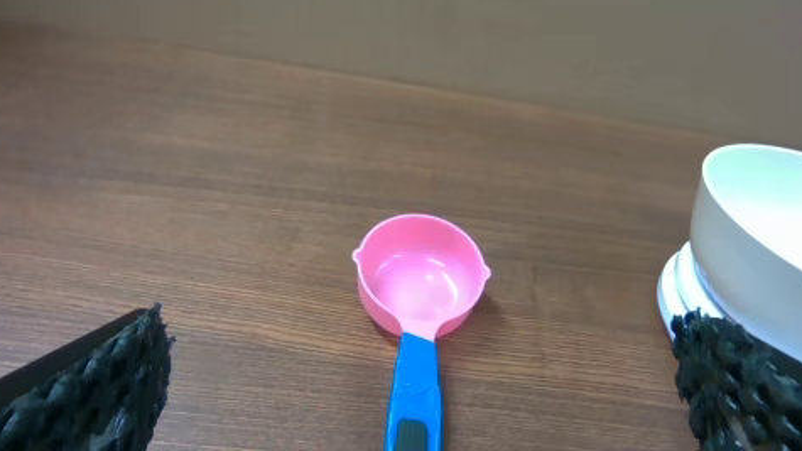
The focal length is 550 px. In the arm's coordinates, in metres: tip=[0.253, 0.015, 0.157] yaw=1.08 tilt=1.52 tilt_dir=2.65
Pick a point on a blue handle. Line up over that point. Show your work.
Blue handle: pixel (412, 423)
Going straight down, the gripper lands: below the picture
Offset right in the picture ≈ 0.015 m
Offset up in the picture ≈ 0.087 m
Picture right, in the arm's axes = (cos(yaw), sin(yaw)) = (cos(1.08), sin(1.08)) = (0.471, 0.882)
Picture up, in the arm's axes = (-sin(yaw), cos(yaw)) = (-0.882, 0.471)
Move = offset right * picture right + offset up * picture up = 0.015 * (0.471, 0.882) + 0.087 * (-0.882, 0.471) = (-0.070, 0.054) m
Goal = tip + move = (0.253, 0.015) + (-0.070, 0.054) = (0.183, 0.069) m
Distance to move = sqrt((-0.070)^2 + 0.054^2) = 0.088 m
Lined up before moving (within 0.02 m)? 0.088 >= 0.02, so no
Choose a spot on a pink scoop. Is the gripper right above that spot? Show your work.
Pink scoop: pixel (424, 272)
Going straight down, the gripper lands: below the picture
Offset right in the picture ≈ 0.018 m
Offset up in the picture ≈ 0.195 m
Picture right, in the arm's axes = (cos(yaw), sin(yaw)) = (cos(1.08), sin(1.08)) = (0.471, 0.882)
Picture up, in the arm's axes = (-sin(yaw), cos(yaw)) = (-0.882, 0.471)
Move = offset right * picture right + offset up * picture up = 0.018 * (0.471, 0.882) + 0.195 * (-0.882, 0.471) = (-0.164, 0.108) m
Goal = tip + move = (0.253, 0.015) + (-0.164, 0.108) = (0.089, 0.123) m
Distance to move = sqrt((-0.164)^2 + 0.108^2) = 0.196 m
Lined up (within 0.02 m)? 0.196 >= 0.02, so no
